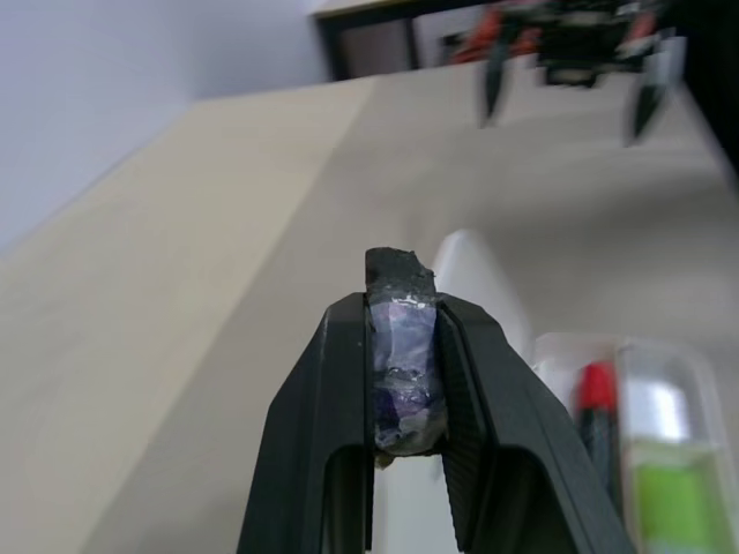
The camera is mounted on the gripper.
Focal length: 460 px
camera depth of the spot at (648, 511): 19.5 cm
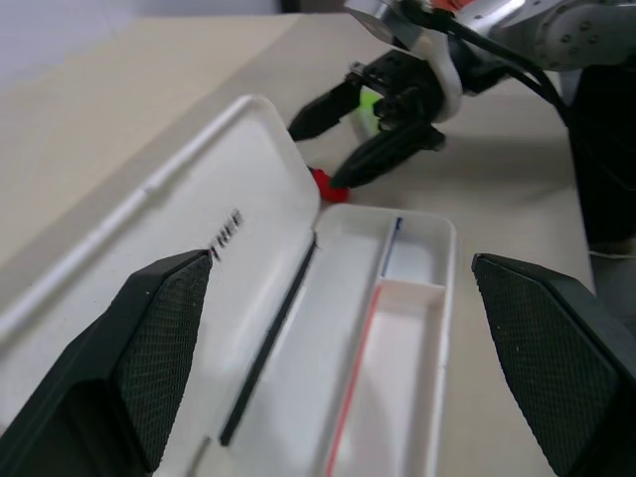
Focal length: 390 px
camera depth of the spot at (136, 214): 16.7 cm
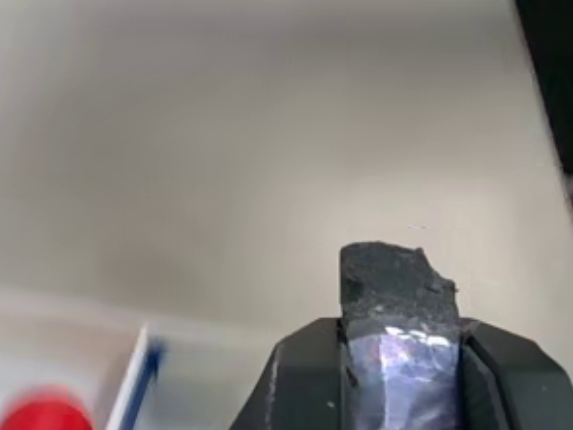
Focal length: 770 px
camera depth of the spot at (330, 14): 26.4 cm
